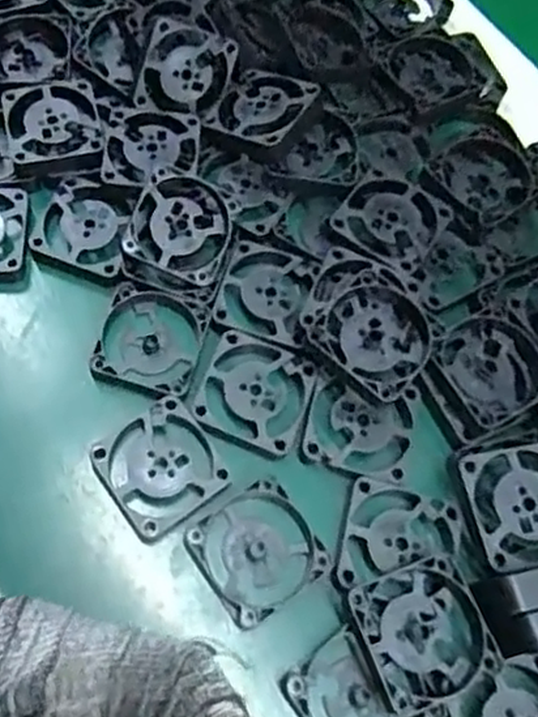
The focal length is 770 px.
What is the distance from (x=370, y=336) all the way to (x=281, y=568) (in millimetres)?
92

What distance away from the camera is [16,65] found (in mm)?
335

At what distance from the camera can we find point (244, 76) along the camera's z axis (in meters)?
0.336

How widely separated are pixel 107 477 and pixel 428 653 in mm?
124

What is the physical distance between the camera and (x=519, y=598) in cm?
25.9

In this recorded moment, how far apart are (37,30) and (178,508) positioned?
0.227 meters

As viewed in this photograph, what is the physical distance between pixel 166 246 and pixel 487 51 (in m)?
0.195

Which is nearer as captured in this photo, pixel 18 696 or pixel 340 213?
pixel 18 696

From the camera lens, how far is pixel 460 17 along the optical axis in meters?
0.385

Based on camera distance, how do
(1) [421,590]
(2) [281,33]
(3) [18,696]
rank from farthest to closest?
(2) [281,33], (1) [421,590], (3) [18,696]

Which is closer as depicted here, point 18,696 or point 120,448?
point 18,696

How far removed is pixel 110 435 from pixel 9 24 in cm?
19.9

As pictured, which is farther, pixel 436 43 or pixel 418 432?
pixel 436 43

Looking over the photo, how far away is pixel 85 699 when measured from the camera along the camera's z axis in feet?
0.622

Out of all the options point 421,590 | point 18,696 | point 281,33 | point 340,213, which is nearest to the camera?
point 18,696

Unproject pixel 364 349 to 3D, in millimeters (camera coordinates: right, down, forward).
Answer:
(35, -4, 299)

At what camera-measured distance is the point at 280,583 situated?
0.287 meters

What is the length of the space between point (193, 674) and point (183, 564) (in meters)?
0.093

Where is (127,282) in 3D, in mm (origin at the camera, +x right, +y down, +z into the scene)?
(-58, -31, 309)

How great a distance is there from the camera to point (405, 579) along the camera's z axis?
11.18 inches

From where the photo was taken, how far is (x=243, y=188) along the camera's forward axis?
1.092ft

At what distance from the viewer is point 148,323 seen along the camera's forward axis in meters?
0.313

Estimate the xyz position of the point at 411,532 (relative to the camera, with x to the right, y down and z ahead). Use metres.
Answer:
(0.050, 0.061, 0.290)
